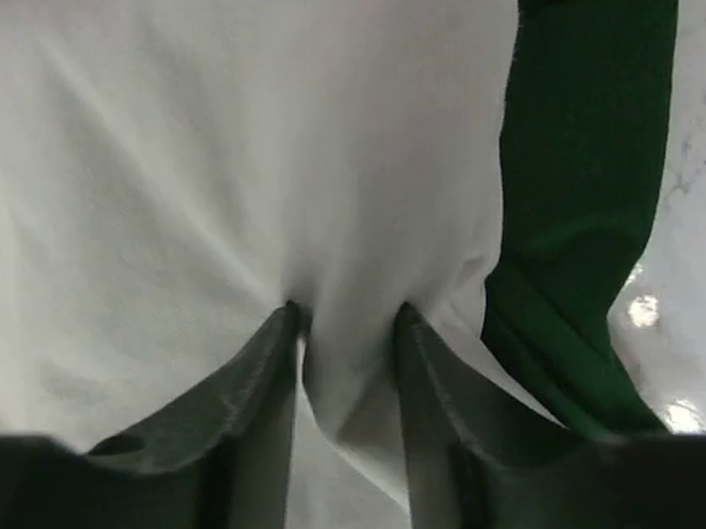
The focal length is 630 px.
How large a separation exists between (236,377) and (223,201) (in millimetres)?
47

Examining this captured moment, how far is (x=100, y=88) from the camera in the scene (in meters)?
0.13

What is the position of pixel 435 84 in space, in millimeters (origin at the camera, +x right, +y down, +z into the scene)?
(16, -36, 123)

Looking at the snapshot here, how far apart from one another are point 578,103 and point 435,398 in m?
0.09

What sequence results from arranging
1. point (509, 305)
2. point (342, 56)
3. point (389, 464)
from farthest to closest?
point (509, 305) → point (389, 464) → point (342, 56)

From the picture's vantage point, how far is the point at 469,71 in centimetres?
12.4

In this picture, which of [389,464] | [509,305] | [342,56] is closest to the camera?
[342,56]

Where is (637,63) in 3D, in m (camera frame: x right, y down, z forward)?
(0.068, -0.048, 0.146)

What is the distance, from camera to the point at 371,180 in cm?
12.7

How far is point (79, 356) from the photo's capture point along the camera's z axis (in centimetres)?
15.3

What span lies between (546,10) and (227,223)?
8.9 centimetres

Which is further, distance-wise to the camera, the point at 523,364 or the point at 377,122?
the point at 523,364

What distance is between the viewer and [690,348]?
0.18 m

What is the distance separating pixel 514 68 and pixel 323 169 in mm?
57

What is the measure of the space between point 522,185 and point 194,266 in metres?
0.08

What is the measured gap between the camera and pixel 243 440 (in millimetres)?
76

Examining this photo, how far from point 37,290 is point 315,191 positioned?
0.07 metres

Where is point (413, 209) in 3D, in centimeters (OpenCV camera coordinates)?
(1.2, -1.2, 13.0)

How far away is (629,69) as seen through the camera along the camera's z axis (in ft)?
0.48

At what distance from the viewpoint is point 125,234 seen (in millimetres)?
140

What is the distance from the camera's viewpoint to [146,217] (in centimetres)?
13.9

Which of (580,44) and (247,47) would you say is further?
(580,44)
